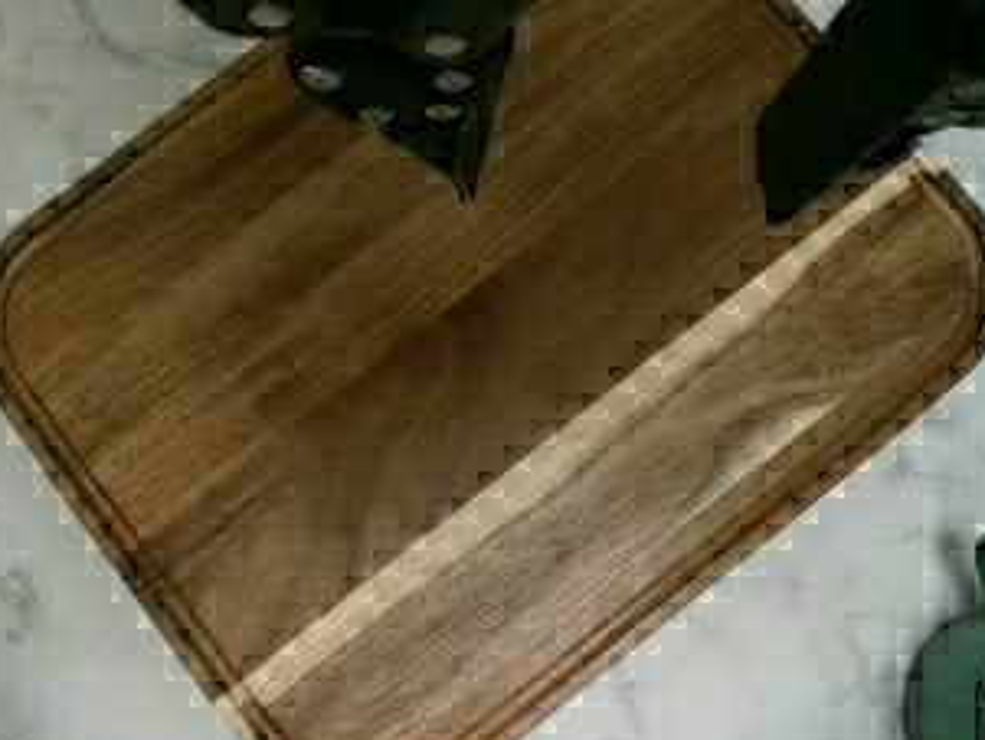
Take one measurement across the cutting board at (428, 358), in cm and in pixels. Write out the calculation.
Real size: about 35.4 cm
Edges: (133, 586), (768, 97)
Size in pixels = sqrt((768 - 133)^2 + (586 - 97)^2) = 801 px
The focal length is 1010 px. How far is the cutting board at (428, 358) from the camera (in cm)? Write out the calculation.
Distance = focal length * real size / size in pixels = 1010 * 35.4 / 801 = 44.6 cm
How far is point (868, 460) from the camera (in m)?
0.44
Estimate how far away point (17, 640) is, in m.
0.45
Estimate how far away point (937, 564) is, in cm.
43.8
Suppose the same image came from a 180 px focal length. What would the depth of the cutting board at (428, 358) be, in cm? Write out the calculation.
Distance = focal length * real size / size in pixels = 180 * 35.4 / 801 = 8.0 cm
